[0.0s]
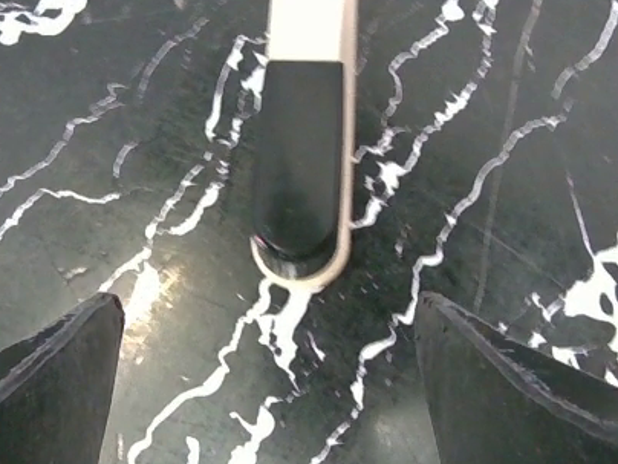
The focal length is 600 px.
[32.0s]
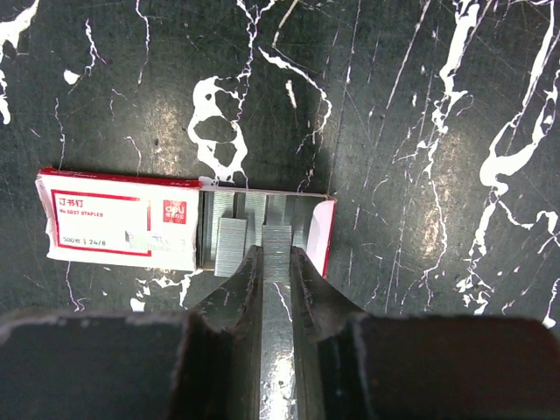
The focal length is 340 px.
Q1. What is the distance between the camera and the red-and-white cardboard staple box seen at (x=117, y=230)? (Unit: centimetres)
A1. 14.9

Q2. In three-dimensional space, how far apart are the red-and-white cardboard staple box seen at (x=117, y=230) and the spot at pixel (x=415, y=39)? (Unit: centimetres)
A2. 14.8

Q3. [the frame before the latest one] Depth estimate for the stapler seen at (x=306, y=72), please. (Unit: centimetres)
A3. 19.3

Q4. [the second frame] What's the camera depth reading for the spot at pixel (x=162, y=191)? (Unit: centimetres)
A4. 14.5

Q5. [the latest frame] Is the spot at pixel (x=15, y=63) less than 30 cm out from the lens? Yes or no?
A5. yes

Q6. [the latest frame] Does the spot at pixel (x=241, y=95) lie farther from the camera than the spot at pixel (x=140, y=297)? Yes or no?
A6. no

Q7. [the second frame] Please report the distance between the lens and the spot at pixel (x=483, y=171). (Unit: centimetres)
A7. 15.4

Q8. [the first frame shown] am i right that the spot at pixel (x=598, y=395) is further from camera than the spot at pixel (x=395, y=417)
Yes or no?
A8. no

